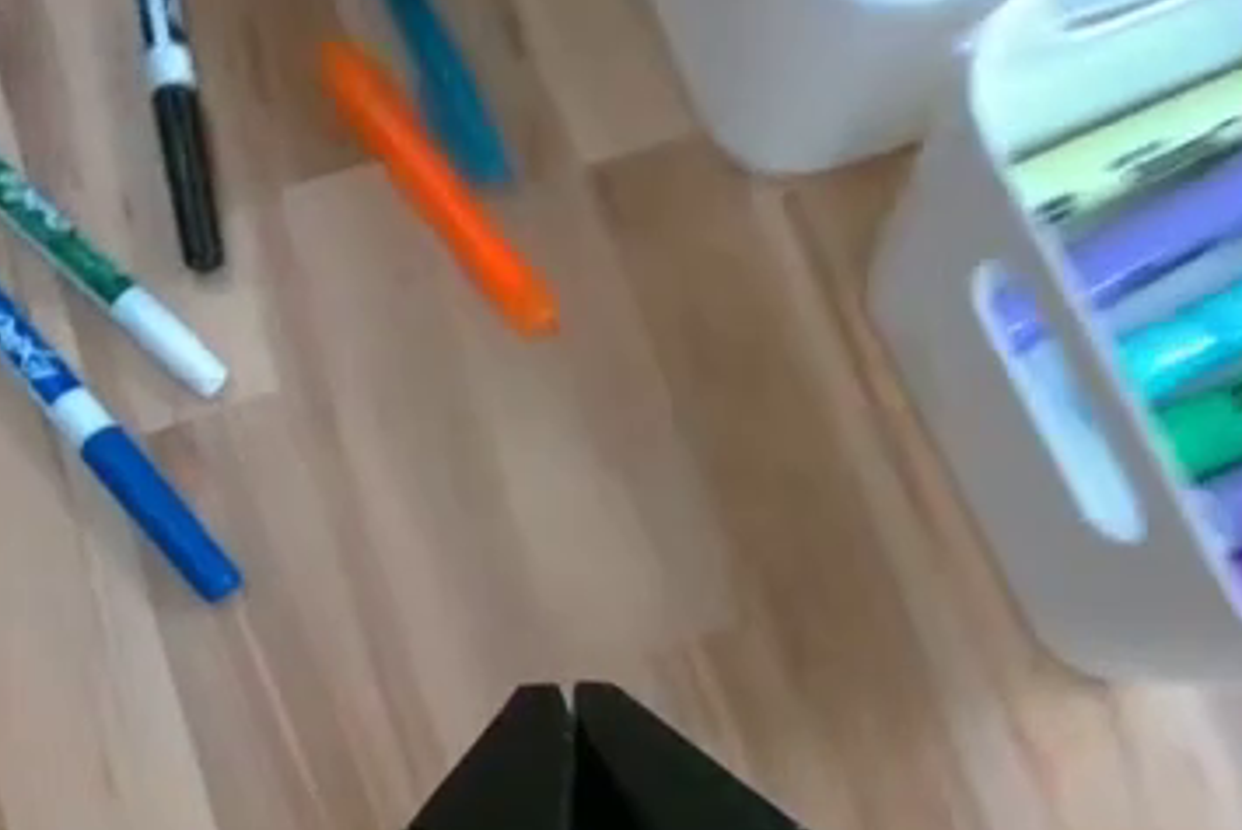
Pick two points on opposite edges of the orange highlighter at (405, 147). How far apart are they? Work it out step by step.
Actual span ≈ 9.2 cm
Opposite edges: (328, 43), (544, 335)
Apparent span = sqrt((544 - 328)^2 + (335 - 43)^2) = 363 px
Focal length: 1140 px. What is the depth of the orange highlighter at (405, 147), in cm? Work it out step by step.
Distance from the camera = focal length * actual span / apparent span = 1140 * 9.2 / 363 = 28.9 cm
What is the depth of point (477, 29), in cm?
29.0
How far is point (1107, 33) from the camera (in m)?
0.230
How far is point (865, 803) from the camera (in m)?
0.254
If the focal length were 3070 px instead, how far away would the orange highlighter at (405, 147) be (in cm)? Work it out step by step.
Distance from the camera = focal length * actual span / apparent span = 3070 * 9.2 / 363 = 77.8 cm
